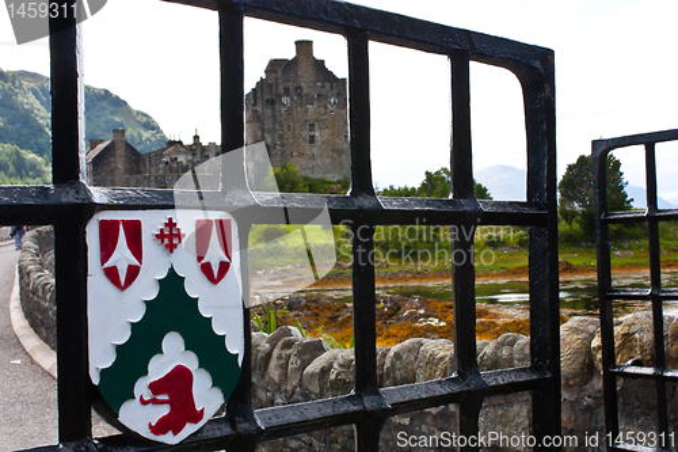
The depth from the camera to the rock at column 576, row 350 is 412 centimeters.
